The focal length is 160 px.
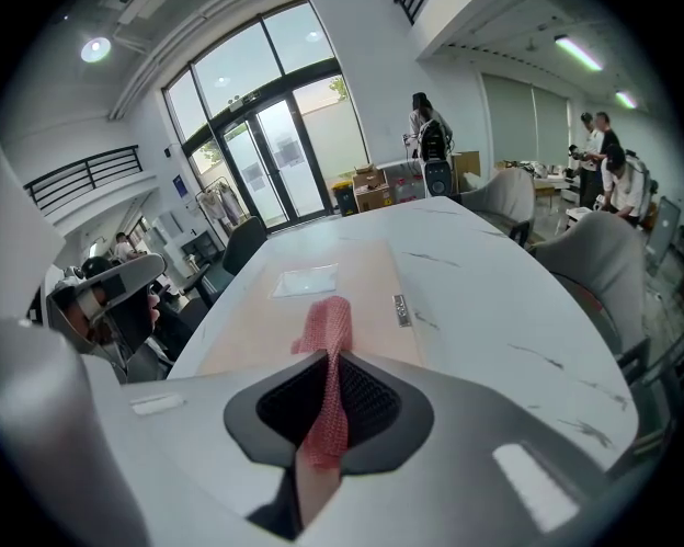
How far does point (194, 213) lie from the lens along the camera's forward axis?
277.5 centimetres

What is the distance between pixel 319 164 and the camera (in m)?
2.578

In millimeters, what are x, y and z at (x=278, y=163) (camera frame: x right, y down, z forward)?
(-1134, -1995, 2573)

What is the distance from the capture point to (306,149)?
2.409 meters

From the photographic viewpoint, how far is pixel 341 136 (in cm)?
226.9

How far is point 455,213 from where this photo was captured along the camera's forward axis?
1.196 feet

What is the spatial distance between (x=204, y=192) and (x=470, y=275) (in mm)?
4136

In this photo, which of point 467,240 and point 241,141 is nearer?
point 467,240

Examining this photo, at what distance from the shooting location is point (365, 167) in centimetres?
214.7

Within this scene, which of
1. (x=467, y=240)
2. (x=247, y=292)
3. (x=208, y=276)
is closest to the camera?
(x=467, y=240)

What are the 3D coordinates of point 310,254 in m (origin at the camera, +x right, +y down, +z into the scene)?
(-0.078, -0.047, 0.410)

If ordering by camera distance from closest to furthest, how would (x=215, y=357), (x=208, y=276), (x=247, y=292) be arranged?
(x=215, y=357) → (x=247, y=292) → (x=208, y=276)

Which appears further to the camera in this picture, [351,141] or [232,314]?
[351,141]

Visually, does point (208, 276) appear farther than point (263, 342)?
Yes

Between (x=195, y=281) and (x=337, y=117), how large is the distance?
2.985 metres

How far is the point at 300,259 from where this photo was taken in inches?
16.02

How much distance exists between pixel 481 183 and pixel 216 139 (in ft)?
15.537

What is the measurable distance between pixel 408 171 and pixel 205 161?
3791 mm

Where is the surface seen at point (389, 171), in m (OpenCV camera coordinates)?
(0.658, -1.384, 2.013)

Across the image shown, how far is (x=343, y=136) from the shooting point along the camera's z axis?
2.268 m

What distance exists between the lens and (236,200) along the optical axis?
8.608 ft

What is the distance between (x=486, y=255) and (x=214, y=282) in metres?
3.226

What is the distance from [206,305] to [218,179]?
3.023 metres
